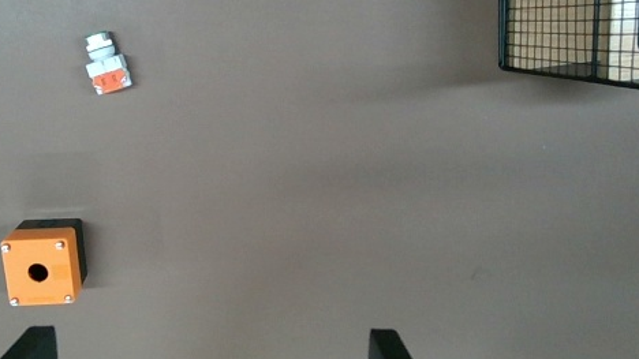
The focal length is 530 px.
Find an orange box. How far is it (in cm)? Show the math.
Position in the image: (43, 251)
Endpoints: (42, 219), (46, 304)
Span in the image = √((46 − 42)² + (304 − 219)²) = 85 px
True span ≈ 9.6 cm
Depth = focal length × true span / span in the image = 530 × 9.6 / 85 = 59.9 cm
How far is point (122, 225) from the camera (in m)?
0.627
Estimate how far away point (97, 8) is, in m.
0.566
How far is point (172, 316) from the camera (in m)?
0.659
